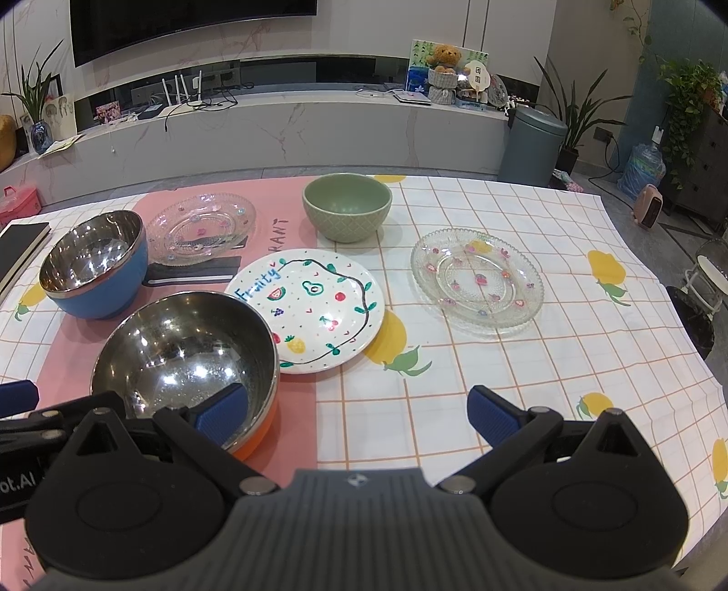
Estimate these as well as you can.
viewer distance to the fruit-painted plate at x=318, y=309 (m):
0.298
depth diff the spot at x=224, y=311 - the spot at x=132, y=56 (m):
-0.784
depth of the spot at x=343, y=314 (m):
0.296
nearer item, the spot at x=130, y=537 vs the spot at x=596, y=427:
spot at x=130, y=537
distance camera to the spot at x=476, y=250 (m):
0.375
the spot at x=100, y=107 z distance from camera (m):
1.151
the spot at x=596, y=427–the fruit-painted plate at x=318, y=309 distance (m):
0.251
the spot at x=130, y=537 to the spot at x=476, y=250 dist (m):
0.395
